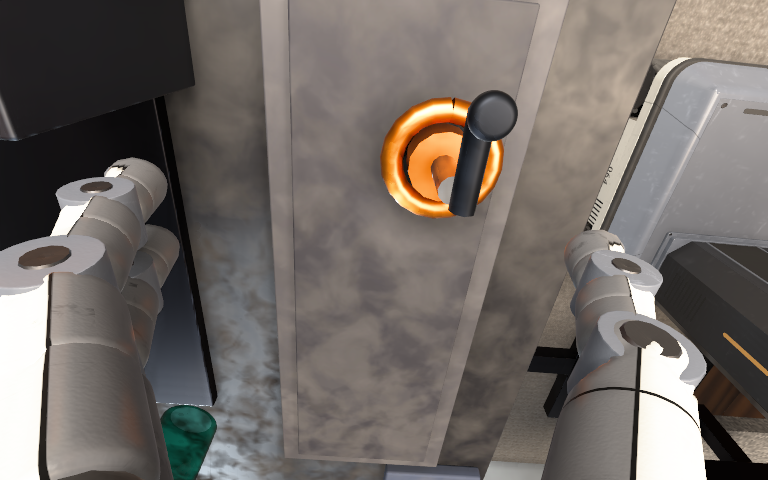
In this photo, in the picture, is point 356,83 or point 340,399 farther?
point 340,399

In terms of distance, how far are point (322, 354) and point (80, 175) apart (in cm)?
26.3

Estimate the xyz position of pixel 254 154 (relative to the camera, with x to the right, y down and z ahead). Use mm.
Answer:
(-107, -70, 311)

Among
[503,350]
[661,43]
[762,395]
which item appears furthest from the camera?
[661,43]

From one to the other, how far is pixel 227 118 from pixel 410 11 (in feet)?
0.521

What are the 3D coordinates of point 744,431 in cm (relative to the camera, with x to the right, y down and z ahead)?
(83.0, 44.1, 87.1)

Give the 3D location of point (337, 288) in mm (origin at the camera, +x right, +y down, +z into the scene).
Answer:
(-43, 45, 348)

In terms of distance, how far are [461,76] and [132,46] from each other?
0.199 m

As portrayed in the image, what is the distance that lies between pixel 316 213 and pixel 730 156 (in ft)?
3.080

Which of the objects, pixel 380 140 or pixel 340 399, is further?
pixel 340 399

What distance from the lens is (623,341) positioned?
0.077 meters

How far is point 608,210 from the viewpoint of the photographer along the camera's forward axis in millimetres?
958

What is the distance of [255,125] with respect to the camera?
30.0 centimetres

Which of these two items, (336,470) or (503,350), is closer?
(503,350)

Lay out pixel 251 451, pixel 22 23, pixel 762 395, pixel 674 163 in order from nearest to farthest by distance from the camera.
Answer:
1. pixel 22 23
2. pixel 251 451
3. pixel 762 395
4. pixel 674 163

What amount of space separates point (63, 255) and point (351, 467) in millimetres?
562

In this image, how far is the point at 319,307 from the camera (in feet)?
1.179

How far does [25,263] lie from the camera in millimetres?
64

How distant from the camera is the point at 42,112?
15.7 cm

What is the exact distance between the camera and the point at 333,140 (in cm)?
28.1

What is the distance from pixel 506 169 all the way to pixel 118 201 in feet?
0.871

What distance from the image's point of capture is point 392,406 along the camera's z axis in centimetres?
42.9

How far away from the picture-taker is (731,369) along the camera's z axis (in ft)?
2.355
